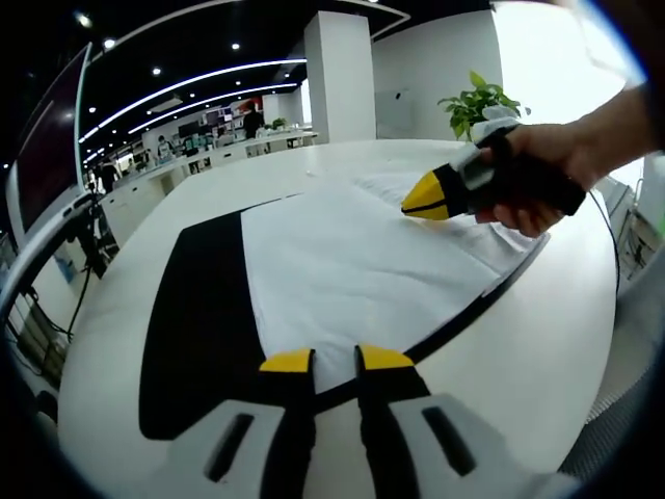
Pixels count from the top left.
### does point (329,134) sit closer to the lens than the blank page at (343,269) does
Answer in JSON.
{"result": false}

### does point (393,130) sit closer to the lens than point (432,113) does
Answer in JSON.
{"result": false}

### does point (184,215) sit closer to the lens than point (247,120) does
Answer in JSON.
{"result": true}

